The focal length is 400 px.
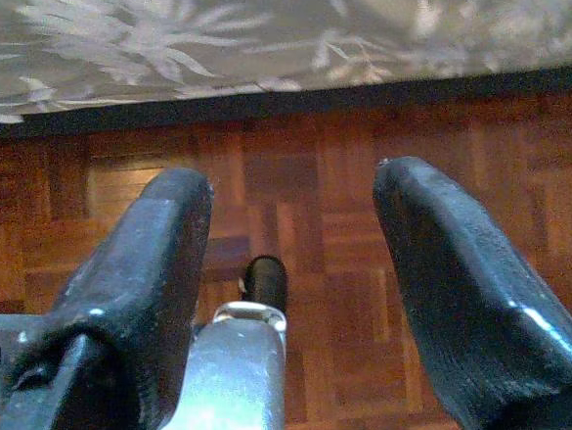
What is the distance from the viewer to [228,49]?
0.42m

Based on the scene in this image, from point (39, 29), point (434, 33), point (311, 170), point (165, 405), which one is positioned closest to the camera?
point (165, 405)

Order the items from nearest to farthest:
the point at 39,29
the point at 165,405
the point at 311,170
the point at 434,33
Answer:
the point at 165,405 < the point at 39,29 < the point at 434,33 < the point at 311,170

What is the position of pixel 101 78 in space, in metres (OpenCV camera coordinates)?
(-0.208, -0.153, 0.442)

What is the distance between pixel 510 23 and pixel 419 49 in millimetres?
106

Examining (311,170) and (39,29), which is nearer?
(39,29)

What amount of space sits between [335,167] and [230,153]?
0.613 feet

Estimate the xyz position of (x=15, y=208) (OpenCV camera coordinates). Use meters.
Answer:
(-0.473, -0.012, 0.689)

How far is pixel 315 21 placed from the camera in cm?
38.9

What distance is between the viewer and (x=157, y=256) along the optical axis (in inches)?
2.45

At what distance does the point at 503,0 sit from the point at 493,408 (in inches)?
18.92

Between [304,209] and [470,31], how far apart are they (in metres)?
0.36

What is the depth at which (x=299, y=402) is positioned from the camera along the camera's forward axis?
701mm

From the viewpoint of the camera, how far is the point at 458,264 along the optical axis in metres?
0.06

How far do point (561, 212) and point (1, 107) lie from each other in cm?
89.3

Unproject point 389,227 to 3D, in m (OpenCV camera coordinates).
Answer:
(0.024, 0.003, 0.093)

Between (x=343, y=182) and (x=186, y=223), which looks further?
(x=343, y=182)

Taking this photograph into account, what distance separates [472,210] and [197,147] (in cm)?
65.8

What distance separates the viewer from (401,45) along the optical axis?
468 mm

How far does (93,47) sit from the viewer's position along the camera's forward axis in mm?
379

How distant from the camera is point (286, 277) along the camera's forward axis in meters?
0.68

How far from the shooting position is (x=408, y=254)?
0.08 metres

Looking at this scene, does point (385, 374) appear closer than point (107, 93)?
No
